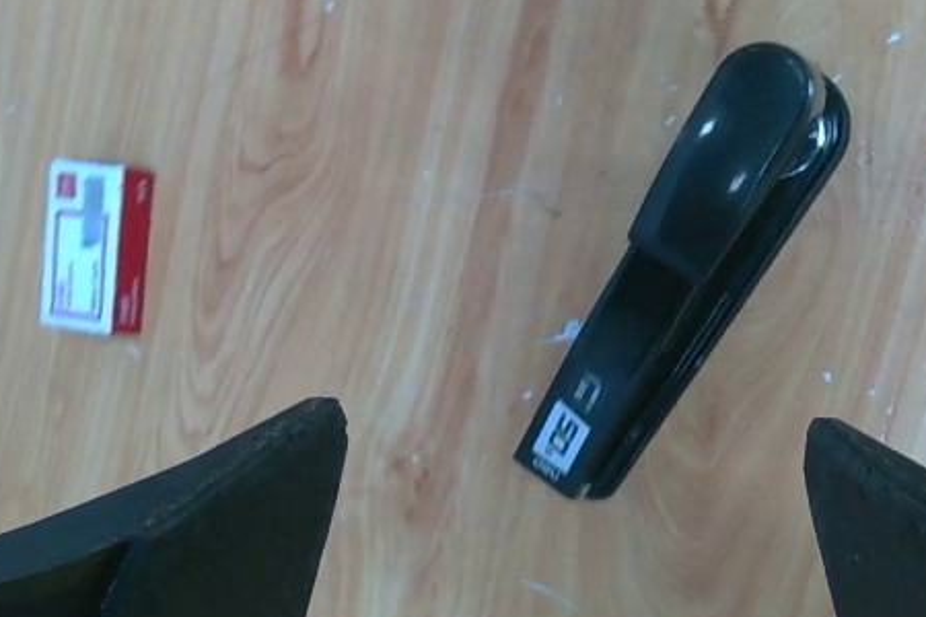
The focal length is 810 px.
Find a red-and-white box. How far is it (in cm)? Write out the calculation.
Location: (97, 216)
Opposite edges: (88, 331), (103, 163)
Size in the image = √((103 - 88)² + (331 - 163)²) = 169 px
Actual size ≈ 6.8 cm
Distance from the camera = focal length · actual size / size in the image = 810 · 6.8 / 169 = 32.6 cm
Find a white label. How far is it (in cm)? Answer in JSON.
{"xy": [564, 432], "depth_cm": 24.4}
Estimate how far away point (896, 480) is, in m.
0.108
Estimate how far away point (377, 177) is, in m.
0.303
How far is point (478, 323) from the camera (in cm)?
29.3
